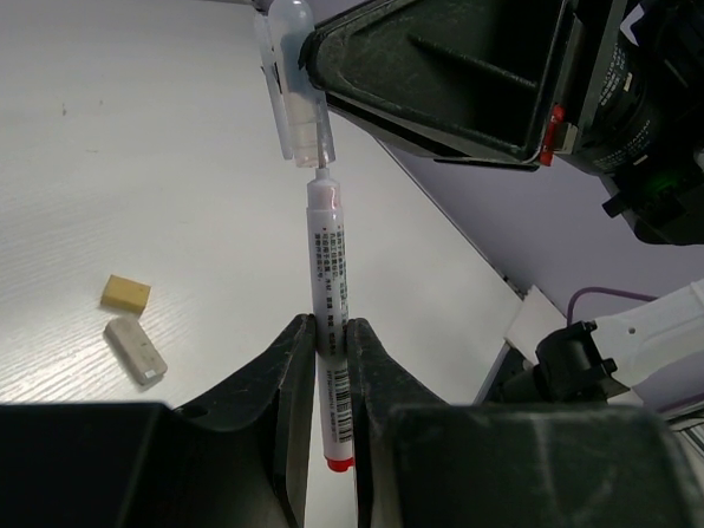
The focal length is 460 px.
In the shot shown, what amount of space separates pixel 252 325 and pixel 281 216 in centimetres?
15.9

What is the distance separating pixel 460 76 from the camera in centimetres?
14.6

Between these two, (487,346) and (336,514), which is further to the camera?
(487,346)

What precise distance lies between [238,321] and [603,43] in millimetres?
350

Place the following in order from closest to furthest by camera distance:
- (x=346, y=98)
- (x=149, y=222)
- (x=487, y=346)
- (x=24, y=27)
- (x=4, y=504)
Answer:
(x=4, y=504), (x=346, y=98), (x=149, y=222), (x=24, y=27), (x=487, y=346)

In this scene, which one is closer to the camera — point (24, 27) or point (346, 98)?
point (346, 98)

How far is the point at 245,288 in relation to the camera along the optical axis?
1.471 ft

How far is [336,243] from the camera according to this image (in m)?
0.14

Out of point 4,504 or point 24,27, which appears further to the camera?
point 24,27

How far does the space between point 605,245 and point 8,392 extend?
77.1 cm

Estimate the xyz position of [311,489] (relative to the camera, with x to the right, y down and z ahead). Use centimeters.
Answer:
(-3.3, 18.2, 36.7)

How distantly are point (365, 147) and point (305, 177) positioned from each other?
185 millimetres

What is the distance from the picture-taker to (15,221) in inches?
14.10

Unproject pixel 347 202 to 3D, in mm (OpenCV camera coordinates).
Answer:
(-6, -84, 636)

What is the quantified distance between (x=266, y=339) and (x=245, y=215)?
15.2cm

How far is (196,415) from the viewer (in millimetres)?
71

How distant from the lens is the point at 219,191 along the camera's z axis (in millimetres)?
506

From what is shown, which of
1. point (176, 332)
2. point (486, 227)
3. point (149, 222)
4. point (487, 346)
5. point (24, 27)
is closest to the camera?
point (176, 332)

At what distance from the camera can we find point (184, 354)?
0.37m

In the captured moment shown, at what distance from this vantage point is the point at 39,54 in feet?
1.55

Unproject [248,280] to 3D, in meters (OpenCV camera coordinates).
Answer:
(-0.102, 0.016, 0.456)

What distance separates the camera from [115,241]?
0.40m

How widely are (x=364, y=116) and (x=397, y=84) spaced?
1.9cm
